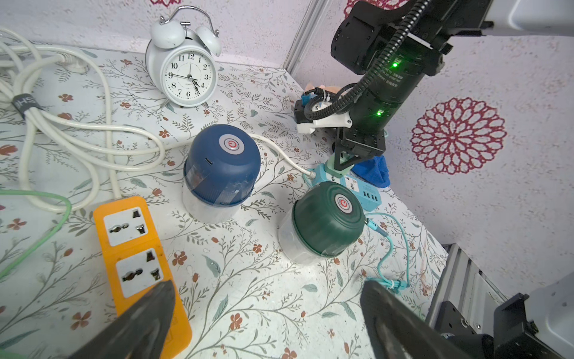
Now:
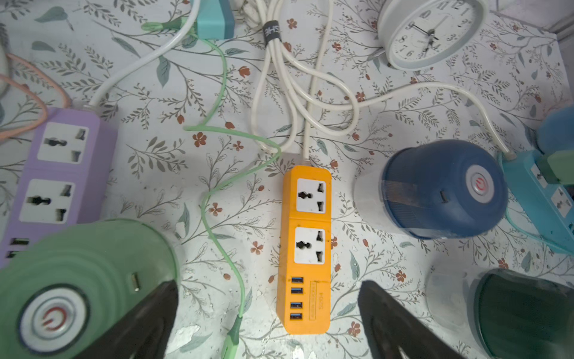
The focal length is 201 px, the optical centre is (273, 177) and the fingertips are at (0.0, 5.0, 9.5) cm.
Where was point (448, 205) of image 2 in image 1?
[215, 165]
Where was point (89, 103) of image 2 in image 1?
out of view
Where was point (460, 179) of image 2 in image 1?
[215, 145]
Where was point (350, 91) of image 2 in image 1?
[148, 132]
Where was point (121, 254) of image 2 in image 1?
out of view
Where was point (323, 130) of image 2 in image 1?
[133, 170]
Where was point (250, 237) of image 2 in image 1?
[66, 313]
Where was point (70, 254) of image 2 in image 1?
out of view
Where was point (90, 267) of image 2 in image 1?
out of view
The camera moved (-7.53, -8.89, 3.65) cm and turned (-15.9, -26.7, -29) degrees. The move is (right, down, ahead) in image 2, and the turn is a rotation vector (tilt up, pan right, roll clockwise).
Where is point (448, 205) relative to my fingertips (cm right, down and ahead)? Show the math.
Match in image 1: (215, 165)
Lens distortion: small
Corrected for the turn = (215, 165) rotated by (15.9, 26.7, 29) degrees = (335, 104)
Shift in x = 335 - 448 = -113 px
Pixels from centre = 335 - 273 = 62 px
Depth = (focal length * move right - pixels from centre * move ahead) / shift = (201 * (-7.53) - 62 * 3.65) / (-113) = (-1513.53 - 226.3) / (-113) = -1739.83 / (-113) = 15.4 cm
Right of the camera ≈ 13.5 cm
Down from the camera ≈ 2.0 cm
Offset = (right, down, depth) - fingertips = (13.5, 2.0, 15.4) - (0.0, 5.0, 9.5) = (13.5, -3.0, 5.9) cm
Between the fingers? no
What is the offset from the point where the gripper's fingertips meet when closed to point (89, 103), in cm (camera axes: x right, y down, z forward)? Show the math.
Match in image 1: out of view, so can't triangulate
Estimated depth ≈ 20.8 cm
Right of the camera ≈ -19.0 cm
Down from the camera ≈ -7.2 cm
Offset = (right, down, depth) - fingertips = (-19.0, -7.2, 20.8) - (0.0, 5.0, 9.5) = (-19.0, -12.2, 11.3) cm
Between the fingers? no
